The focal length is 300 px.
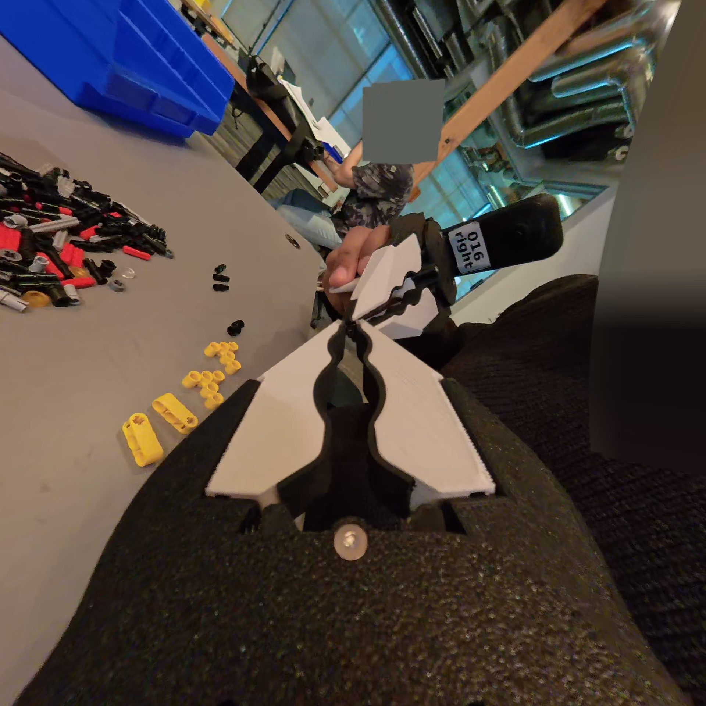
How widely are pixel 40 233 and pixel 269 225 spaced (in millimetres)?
345

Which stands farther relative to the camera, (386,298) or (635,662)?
(386,298)

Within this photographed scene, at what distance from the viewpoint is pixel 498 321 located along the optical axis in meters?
0.320

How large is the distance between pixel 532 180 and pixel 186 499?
452.4 cm

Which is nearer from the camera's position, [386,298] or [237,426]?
[237,426]

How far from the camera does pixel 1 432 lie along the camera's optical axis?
4.12 inches

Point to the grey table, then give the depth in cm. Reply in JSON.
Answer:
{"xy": [160, 363], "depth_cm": 17.0}

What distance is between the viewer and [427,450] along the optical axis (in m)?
0.073

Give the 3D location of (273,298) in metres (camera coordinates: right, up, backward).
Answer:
(-0.088, 0.060, -0.327)

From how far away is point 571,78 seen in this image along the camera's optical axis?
2138 millimetres

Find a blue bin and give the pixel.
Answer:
(122, 65)

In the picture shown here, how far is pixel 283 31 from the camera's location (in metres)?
4.886

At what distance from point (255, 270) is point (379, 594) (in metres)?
0.339

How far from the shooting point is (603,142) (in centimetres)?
270.0

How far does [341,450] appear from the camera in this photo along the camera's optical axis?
23.4 cm

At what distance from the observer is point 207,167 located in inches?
16.56

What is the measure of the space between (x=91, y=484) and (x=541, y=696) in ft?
0.484

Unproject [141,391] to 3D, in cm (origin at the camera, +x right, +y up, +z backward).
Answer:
(-10.8, -2.0, -15.2)

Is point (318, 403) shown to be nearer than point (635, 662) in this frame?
No
